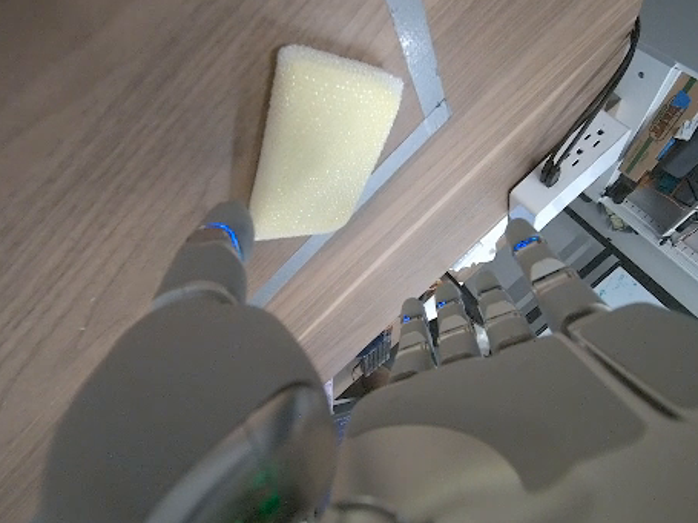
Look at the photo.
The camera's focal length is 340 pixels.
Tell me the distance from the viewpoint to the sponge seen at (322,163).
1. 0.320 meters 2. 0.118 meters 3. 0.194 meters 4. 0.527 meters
3
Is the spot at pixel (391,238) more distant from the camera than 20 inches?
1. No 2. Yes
1
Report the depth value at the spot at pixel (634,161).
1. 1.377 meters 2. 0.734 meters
1
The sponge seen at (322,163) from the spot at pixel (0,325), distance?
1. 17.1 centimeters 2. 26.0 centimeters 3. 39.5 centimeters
1
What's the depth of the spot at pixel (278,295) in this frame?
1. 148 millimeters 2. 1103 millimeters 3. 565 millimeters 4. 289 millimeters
4
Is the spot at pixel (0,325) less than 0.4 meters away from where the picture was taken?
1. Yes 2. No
1
